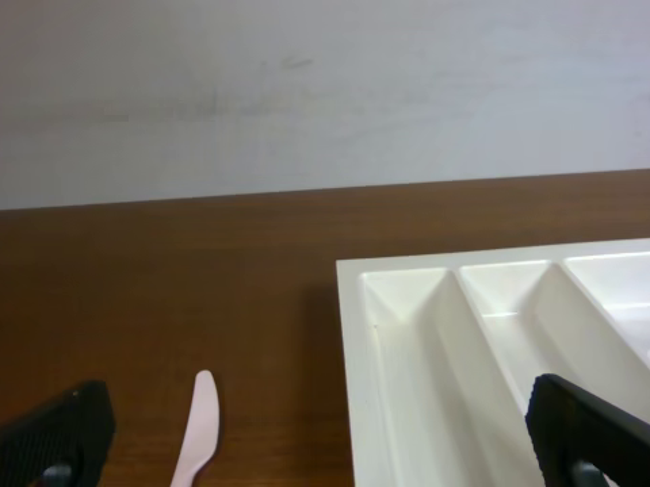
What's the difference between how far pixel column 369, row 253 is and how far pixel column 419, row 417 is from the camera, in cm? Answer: ~18 cm
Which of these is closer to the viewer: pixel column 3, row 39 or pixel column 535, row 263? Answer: pixel column 535, row 263
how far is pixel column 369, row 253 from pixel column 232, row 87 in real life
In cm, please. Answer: ~28 cm
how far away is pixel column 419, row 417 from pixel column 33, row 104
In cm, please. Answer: ~60 cm
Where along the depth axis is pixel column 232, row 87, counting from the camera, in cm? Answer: ~55 cm
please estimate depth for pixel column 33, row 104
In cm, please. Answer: ~56 cm
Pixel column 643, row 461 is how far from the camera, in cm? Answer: ~6 cm
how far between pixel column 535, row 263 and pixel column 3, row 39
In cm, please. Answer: ~64 cm
